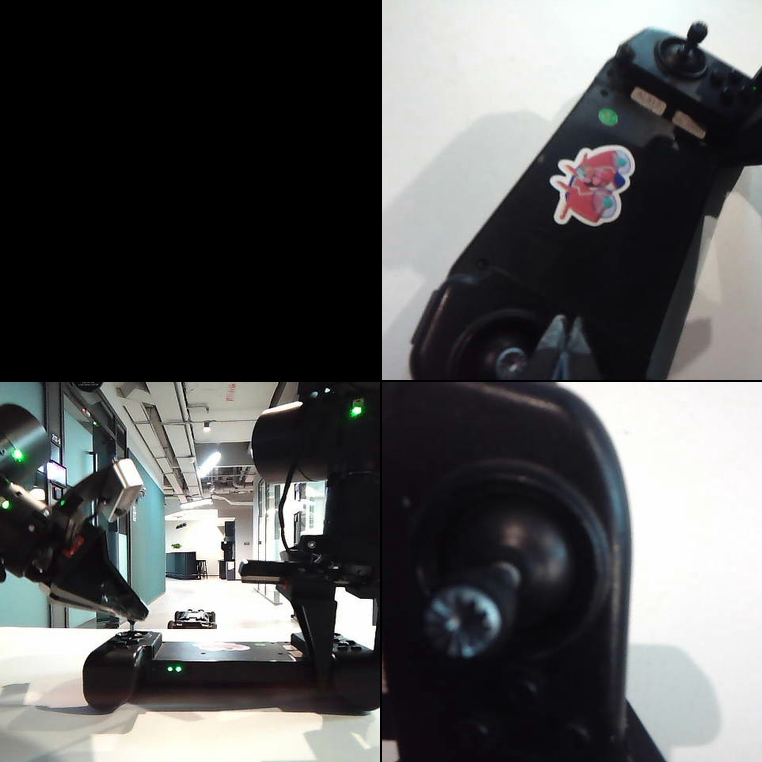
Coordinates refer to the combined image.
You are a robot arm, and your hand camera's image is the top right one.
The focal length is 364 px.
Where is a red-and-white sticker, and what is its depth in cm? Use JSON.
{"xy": [593, 184], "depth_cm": 16.1}
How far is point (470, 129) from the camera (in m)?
0.185
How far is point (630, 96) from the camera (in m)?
0.192
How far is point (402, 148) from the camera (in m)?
0.168
